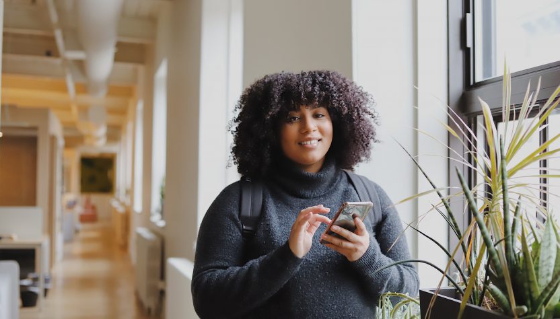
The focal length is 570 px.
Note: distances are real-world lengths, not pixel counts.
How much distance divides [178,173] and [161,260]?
1.45m

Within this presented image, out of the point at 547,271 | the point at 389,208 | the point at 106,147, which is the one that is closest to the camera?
the point at 547,271

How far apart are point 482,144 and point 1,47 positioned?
8.56 feet

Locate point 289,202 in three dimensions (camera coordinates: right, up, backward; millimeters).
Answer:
(28, -125, -1644)

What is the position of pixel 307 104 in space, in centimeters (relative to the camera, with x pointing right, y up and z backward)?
(8, 16, -165)

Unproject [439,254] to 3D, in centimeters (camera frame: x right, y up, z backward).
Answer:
(60, -36, -216)

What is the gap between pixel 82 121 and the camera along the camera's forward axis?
12818 millimetres

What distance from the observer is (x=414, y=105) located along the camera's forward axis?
222 centimetres

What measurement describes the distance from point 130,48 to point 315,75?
787 centimetres

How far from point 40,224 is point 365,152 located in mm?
6874

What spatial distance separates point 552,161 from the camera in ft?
5.87

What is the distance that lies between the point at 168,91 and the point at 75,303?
2.86 m

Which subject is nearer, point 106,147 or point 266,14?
point 266,14

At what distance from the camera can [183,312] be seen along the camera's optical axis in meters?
3.88

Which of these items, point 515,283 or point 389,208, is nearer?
point 515,283

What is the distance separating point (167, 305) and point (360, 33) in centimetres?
316

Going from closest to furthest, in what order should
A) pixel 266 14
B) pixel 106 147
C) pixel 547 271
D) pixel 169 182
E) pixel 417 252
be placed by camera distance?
pixel 547 271 < pixel 417 252 < pixel 266 14 < pixel 169 182 < pixel 106 147

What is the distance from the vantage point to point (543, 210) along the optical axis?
1.14 metres

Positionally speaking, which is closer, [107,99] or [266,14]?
[266,14]

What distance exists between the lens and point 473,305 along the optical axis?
1053 millimetres

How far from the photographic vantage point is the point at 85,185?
27291 millimetres

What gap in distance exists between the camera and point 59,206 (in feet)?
33.7

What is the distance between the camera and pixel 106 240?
14802 mm
